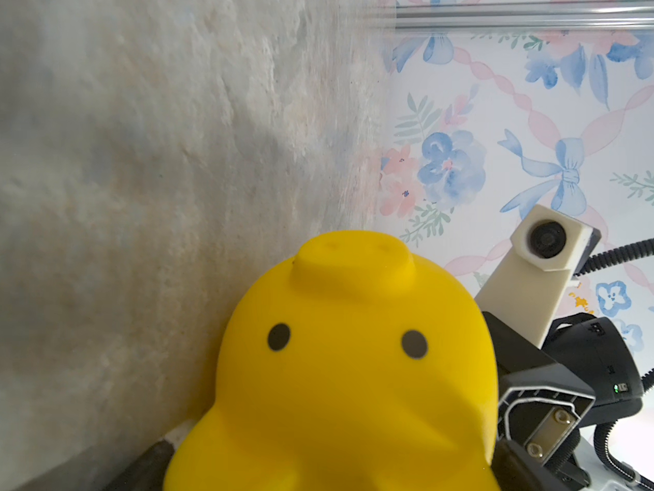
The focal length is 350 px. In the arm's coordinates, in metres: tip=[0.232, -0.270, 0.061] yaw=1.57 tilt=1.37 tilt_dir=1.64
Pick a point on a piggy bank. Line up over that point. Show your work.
Piggy bank: at (338, 448)
Going straight down, the gripper lands at: (175, 423)
Error right in the picture ≈ -0.016 m, ignoring height (the point only appears right of the landing spot because of the viewpoint)
Error up in the picture ≈ 0.022 m, ignoring height (the point only appears below the landing spot because of the viewpoint)
Picture right, in the arm's axes = (cos(yaw), sin(yaw)) = (cos(1.57), sin(1.57)) = (0.001, 1.000)
Picture up, in the arm's axes = (-sin(yaw), cos(yaw)) = (-1.000, 0.001)
Move = error right × picture right + error up × picture up = -0.016 × (0.001, 1.000) + 0.022 × (-1.000, 0.001) = (-0.022, -0.016) m
New position = tip + move = (0.232, -0.270) + (-0.022, -0.016) = (0.210, -0.286) m
Distance to move = √((-0.022)² + (-0.016)²) = 0.027 m
Lined up to begin with (within 0.02 m)? 0.027 ≥ 0.02, so no
